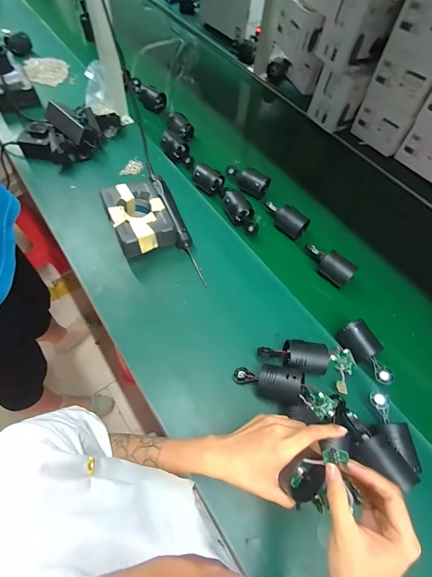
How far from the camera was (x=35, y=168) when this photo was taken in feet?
2.456

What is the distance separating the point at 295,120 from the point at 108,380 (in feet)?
4.223

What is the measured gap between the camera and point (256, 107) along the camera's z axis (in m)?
1.204

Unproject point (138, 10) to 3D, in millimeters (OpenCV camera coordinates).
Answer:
(-431, -1553, 1617)

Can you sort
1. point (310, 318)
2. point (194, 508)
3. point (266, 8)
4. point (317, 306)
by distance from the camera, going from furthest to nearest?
1. point (266, 8)
2. point (317, 306)
3. point (310, 318)
4. point (194, 508)

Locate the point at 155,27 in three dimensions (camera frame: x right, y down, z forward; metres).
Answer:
(-0.337, -1.441, 1.600)

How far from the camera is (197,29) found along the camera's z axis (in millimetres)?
1425

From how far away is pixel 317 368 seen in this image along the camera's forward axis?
1.570ft

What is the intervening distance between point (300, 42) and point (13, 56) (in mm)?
967

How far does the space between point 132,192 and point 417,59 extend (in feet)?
2.511

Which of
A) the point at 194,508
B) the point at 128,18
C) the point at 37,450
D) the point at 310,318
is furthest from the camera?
the point at 128,18

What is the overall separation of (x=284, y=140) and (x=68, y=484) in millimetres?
1324

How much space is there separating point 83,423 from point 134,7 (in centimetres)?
214.4

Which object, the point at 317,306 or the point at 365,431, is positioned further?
the point at 317,306

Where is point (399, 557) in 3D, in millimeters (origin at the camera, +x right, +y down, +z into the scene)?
(158, 232, 250)

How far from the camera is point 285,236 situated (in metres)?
0.690

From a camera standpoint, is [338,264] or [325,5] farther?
[325,5]

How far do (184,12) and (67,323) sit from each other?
1564 millimetres

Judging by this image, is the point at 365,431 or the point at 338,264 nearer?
the point at 365,431

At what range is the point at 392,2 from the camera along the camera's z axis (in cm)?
69.9

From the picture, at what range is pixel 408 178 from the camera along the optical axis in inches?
34.26

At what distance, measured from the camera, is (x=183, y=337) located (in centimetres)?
55.2

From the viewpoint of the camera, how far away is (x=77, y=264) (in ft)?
1.938
